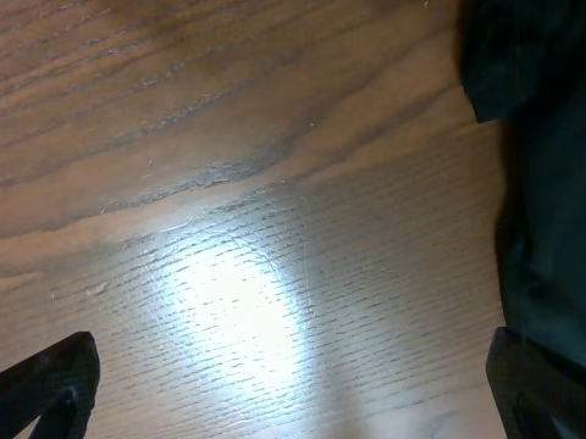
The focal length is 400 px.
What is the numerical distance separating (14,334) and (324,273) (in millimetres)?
170

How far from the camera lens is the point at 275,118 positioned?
0.181 metres

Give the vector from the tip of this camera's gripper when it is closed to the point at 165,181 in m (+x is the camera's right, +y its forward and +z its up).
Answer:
(-0.059, 0.092, 0.053)

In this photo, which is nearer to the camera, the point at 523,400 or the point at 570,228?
the point at 523,400

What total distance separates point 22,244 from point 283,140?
138mm

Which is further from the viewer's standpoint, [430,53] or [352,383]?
[352,383]

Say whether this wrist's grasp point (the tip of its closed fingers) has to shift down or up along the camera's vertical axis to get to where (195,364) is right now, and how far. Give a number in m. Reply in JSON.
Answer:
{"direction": "down", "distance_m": 0.049}

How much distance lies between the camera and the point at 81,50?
6.43 inches

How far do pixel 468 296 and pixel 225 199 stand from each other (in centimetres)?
14.7

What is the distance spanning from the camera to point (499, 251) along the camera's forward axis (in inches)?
8.51

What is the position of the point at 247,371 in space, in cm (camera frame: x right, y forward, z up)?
(-2.7, 23.1, -8.9)

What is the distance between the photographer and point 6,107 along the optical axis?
0.169 meters

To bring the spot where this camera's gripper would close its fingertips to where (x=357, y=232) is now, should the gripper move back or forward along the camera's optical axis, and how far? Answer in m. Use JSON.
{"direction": "forward", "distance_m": 0.110}

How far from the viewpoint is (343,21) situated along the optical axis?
16.8cm

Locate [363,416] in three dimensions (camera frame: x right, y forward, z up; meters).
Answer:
(0.045, 0.253, -0.126)

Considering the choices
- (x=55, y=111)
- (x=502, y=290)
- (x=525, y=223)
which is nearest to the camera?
(x=55, y=111)

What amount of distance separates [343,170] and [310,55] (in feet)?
0.178

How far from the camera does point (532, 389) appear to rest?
0.076m

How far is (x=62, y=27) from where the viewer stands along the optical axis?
0.160 metres

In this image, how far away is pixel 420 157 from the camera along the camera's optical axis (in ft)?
0.633

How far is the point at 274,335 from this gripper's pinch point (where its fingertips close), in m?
0.133

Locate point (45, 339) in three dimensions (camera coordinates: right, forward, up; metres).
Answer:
(-0.134, 0.213, -0.065)

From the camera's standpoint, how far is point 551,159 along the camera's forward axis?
17.1 centimetres

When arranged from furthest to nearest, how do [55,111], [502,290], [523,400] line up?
[502,290]
[55,111]
[523,400]

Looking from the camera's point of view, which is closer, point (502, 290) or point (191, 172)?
point (191, 172)

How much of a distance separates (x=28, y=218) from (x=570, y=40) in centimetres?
24.9
